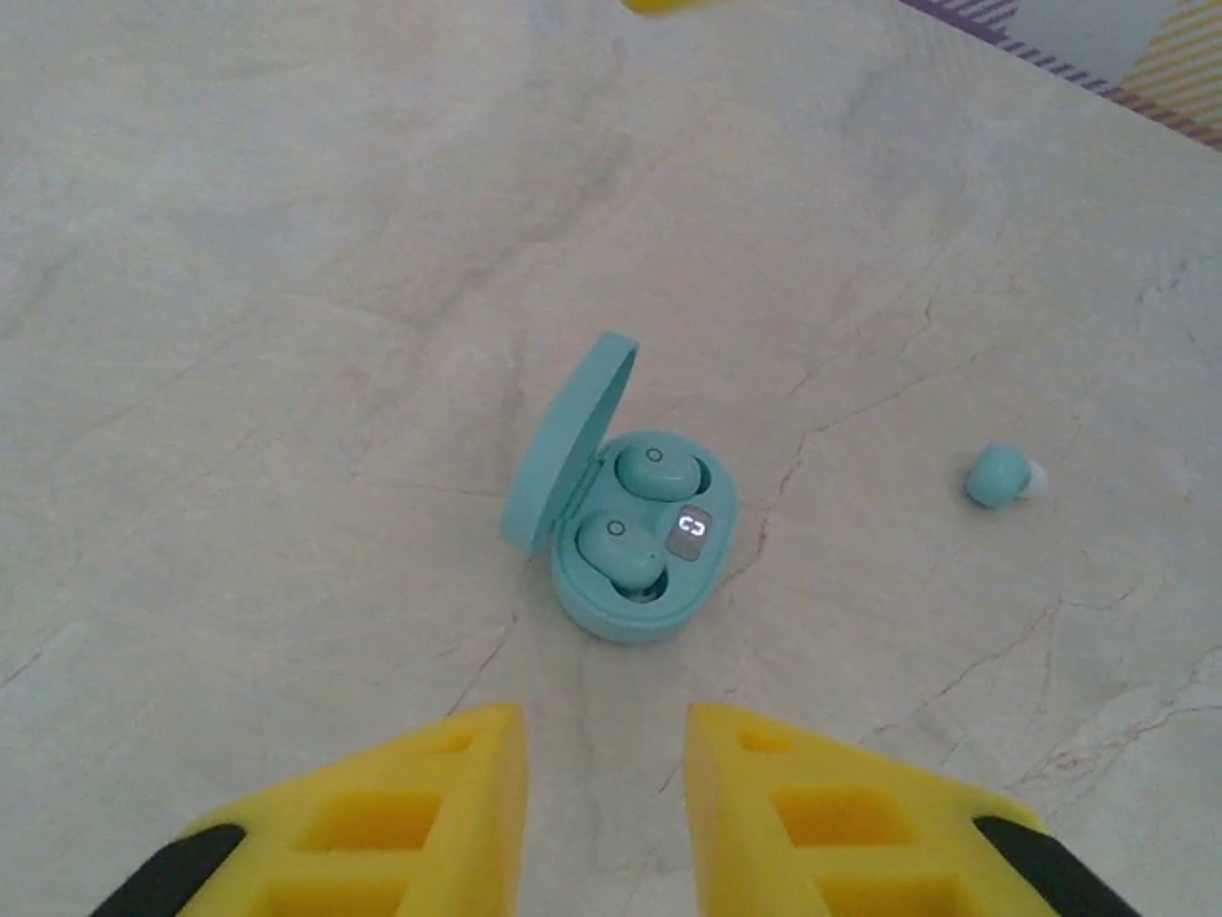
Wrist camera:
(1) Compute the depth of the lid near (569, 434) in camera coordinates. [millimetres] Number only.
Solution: 156
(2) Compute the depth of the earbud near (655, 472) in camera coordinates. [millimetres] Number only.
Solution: 185
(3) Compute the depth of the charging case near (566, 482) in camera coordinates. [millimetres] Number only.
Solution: 166
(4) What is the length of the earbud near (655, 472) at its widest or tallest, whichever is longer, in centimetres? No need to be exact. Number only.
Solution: 2
